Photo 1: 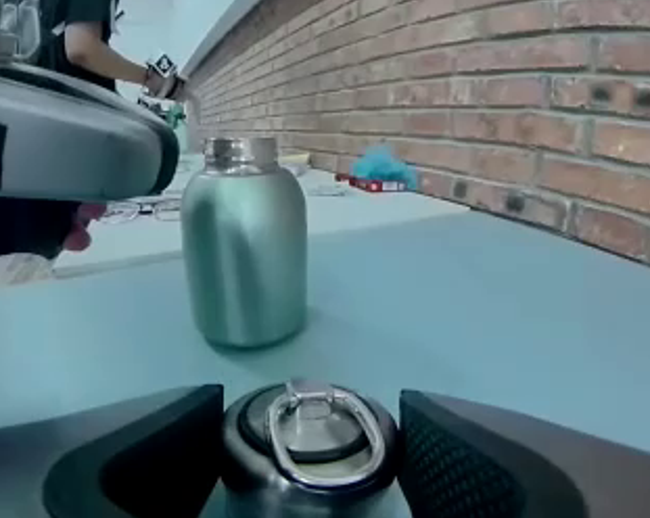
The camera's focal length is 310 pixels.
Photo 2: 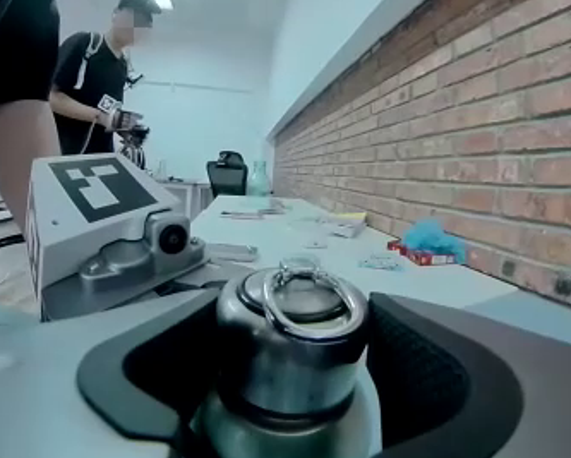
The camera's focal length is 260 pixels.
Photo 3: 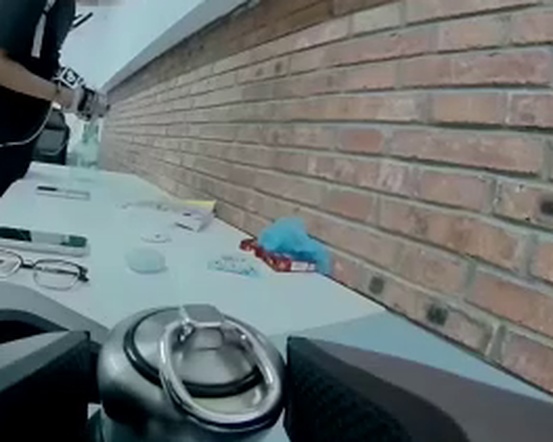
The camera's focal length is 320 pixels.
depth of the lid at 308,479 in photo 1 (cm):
7
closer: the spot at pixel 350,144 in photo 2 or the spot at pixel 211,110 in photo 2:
spot at pixel 350,144 in photo 2
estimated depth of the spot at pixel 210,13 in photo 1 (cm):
129
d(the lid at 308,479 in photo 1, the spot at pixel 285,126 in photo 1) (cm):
117
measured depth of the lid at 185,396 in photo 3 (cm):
6
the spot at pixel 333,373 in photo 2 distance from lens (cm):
9
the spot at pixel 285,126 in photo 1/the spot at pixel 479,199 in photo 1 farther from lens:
spot at pixel 285,126 in photo 1
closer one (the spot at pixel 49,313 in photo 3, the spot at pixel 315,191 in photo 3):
spot at pixel 49,313 in photo 3
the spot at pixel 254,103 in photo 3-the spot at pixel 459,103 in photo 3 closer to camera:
spot at pixel 459,103 in photo 3
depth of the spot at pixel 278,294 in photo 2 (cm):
9
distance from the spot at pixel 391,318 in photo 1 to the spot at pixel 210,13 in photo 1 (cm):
181
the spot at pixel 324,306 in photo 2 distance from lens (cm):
9
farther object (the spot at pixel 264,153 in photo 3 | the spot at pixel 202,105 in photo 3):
spot at pixel 202,105 in photo 3
